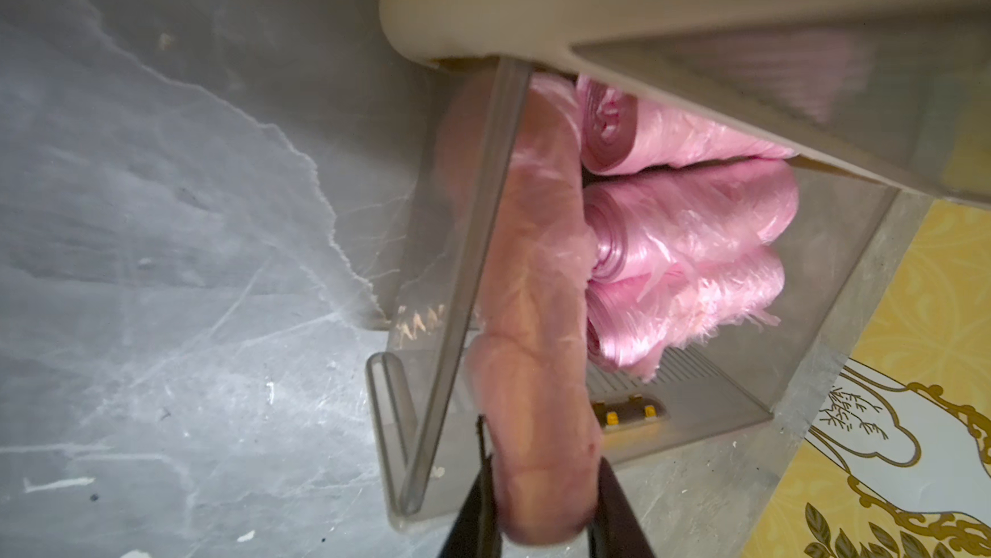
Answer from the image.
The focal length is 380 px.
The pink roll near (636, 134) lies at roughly 4.3 inches from the camera.
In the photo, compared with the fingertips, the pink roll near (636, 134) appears higher.
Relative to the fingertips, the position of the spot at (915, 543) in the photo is lower.
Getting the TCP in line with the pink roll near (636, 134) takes 1.1 inches to the right and 2.7 inches up.
